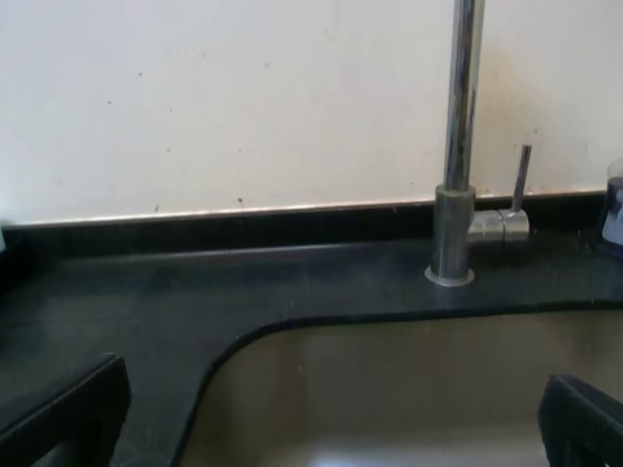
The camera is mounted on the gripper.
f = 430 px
greater camera distance (pixel (319, 178), pixel (517, 331)):
Pixel (319, 178).
pixel (197, 69) / pixel (517, 331) distance:
410 millimetres.
distance camera to pixel (1, 227):
512 millimetres.
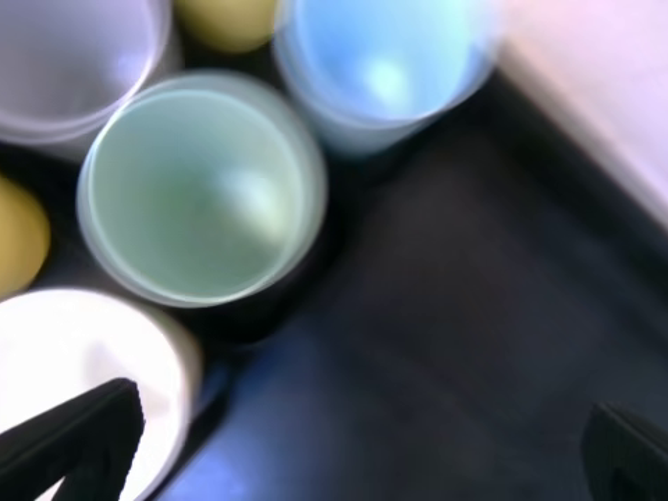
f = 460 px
greater camera distance (pixel (412, 384), pixel (189, 120)):
Pixel (412, 384).
pixel (84, 38) / pixel (412, 384) distance:
206 millimetres.
distance camera to pixel (579, 327):
250 millimetres.
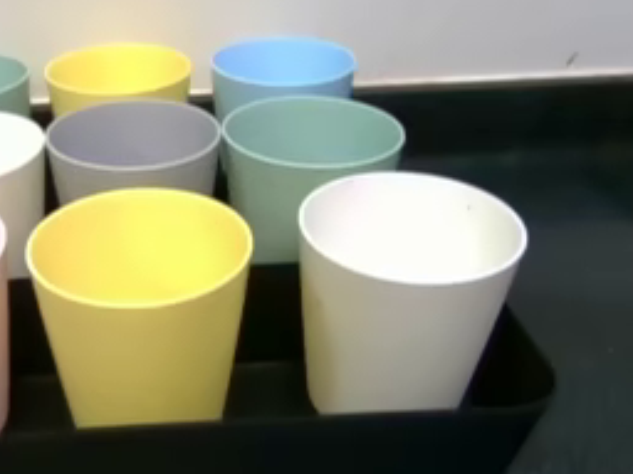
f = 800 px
greater camera distance (the black tray at (157, 462), the grey cup at (134, 149)):
The grey cup.
the black tray at (157, 462) / the grey cup at (134, 149) distance:
163 millimetres.
distance camera to pixel (396, 87):
518 millimetres.
